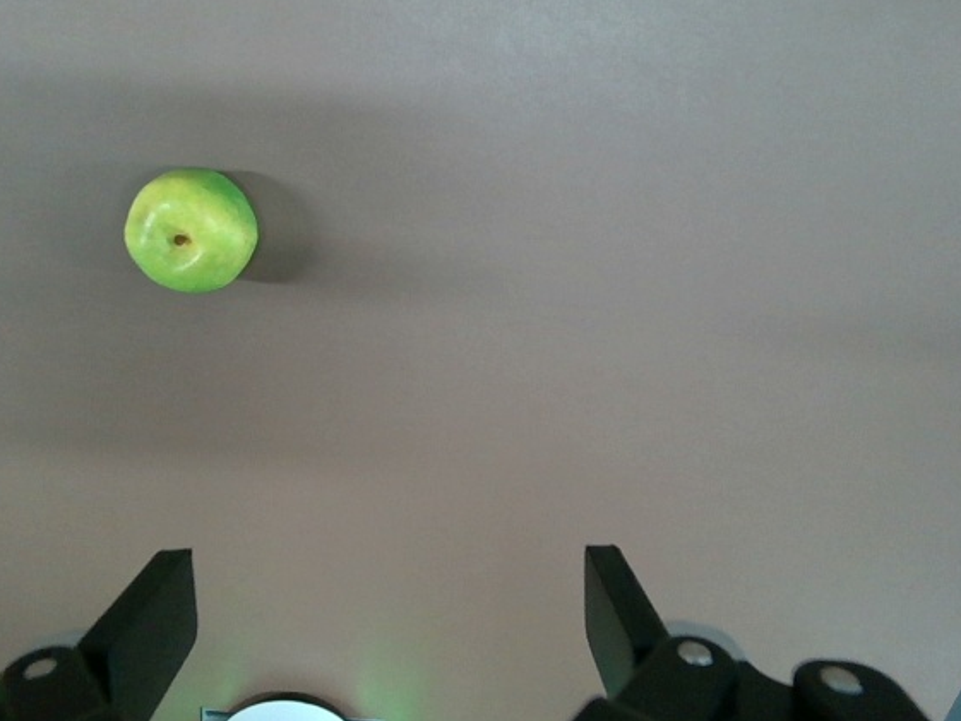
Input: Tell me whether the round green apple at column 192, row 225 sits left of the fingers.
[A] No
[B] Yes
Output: [B]
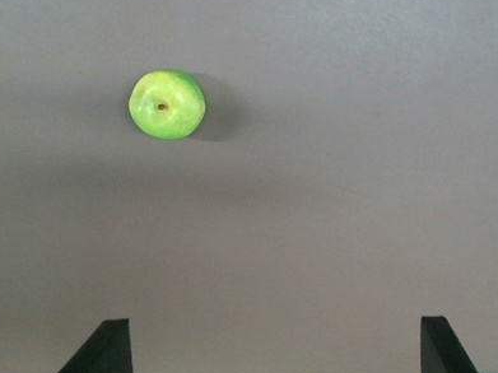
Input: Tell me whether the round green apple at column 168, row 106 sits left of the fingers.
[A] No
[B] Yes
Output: [B]
